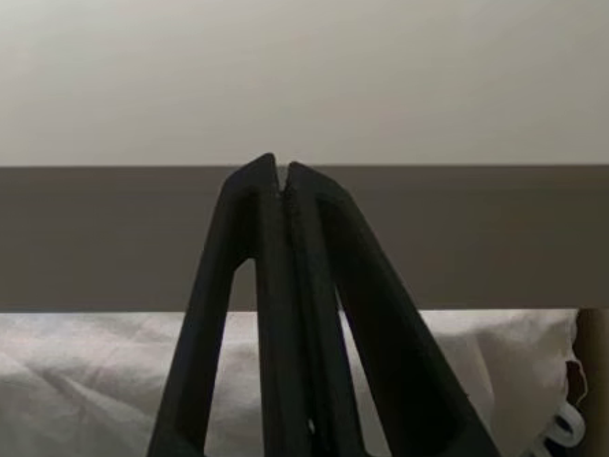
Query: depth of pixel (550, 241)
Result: approximately 42.9 cm
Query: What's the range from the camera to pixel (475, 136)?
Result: approximately 40.8 cm
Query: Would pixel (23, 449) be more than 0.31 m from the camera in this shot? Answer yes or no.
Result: yes
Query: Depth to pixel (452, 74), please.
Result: approximately 44.2 cm
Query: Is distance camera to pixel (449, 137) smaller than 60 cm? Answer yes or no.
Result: yes
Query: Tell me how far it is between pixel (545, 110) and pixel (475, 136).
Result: approximately 4.1 cm
